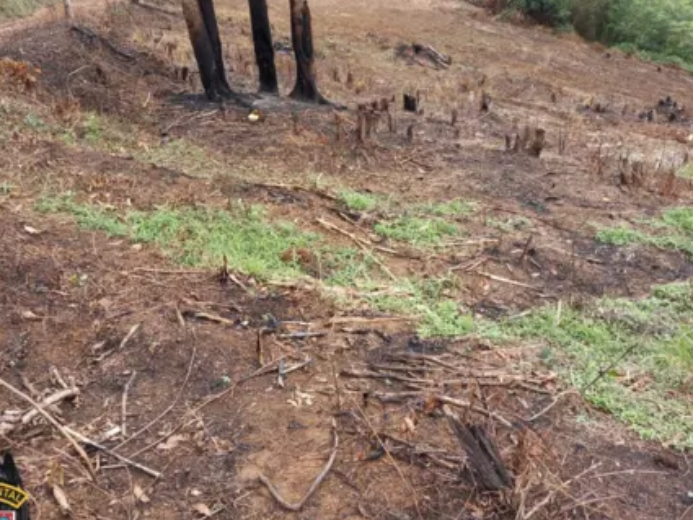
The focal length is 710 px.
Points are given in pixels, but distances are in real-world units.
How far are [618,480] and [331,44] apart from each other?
44.4 ft

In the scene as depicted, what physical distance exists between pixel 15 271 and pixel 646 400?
3801mm

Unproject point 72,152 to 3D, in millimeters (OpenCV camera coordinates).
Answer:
(-2672, -1049, 6812)

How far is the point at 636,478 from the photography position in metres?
3.33

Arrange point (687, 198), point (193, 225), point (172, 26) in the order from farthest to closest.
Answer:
point (172, 26) → point (687, 198) → point (193, 225)

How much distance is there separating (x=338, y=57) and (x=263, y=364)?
38.9 ft

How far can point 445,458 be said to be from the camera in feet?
10.3

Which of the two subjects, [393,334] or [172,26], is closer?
[393,334]

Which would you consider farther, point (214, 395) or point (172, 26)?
point (172, 26)

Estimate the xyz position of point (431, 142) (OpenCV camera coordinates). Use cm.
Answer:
(105, -146, 890)

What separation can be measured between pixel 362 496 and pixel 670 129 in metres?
11.4

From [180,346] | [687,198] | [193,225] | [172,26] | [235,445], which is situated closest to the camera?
[235,445]

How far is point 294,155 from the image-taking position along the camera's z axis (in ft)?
25.2

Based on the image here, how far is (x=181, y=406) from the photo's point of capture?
3.38 metres

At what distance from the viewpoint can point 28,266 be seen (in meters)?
4.44

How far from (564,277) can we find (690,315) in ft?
3.05

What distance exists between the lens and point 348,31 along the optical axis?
56.0 feet

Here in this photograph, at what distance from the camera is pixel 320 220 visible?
614cm

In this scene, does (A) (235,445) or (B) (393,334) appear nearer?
(A) (235,445)

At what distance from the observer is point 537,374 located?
13.3 ft

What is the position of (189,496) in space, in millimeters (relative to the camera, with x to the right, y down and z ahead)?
(-633, 953, 2862)

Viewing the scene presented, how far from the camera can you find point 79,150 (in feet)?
22.6

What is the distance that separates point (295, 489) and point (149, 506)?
59cm
